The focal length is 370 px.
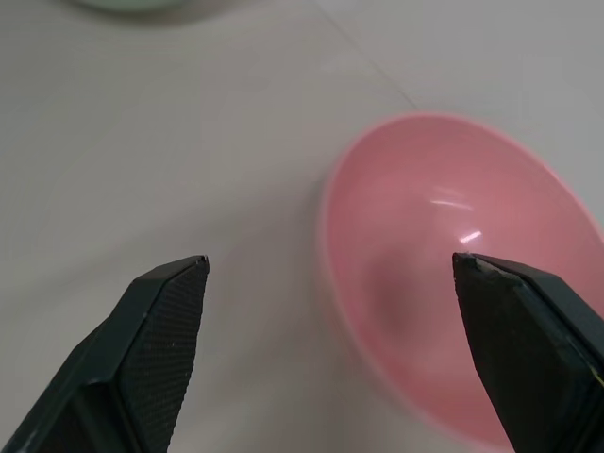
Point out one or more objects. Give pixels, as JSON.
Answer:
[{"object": "pink bowl", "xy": [401, 255]}]

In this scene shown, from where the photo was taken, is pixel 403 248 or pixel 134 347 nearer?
pixel 134 347

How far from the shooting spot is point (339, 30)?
282 mm

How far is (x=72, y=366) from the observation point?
60mm

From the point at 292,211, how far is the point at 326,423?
0.10m

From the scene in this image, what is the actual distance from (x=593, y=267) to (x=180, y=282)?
207mm

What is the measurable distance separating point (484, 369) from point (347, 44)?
25.7cm

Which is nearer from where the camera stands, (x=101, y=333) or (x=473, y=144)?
(x=101, y=333)

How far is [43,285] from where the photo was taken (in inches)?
6.06

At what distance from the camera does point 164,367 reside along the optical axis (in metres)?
0.07

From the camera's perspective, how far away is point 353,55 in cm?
27.4

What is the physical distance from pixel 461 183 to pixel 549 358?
164mm

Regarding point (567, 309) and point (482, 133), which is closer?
point (567, 309)

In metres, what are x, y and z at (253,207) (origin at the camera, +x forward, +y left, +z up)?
(0.194, 0.023, 0.010)

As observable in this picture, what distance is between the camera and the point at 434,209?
20.7 cm

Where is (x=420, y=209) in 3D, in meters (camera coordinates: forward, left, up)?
(0.204, -0.067, 0.009)

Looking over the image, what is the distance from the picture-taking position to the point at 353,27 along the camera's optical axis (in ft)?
0.95

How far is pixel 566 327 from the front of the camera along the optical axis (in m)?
0.06
